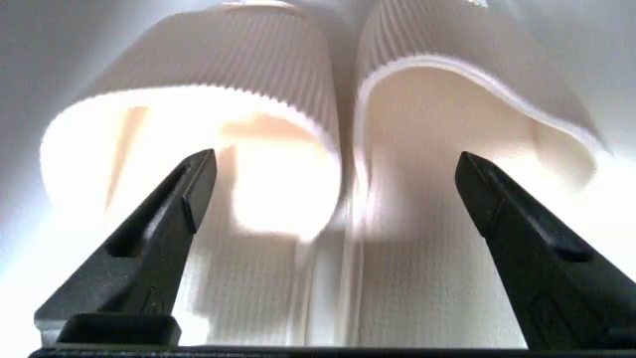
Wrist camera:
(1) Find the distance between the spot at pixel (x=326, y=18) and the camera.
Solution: about 248 mm
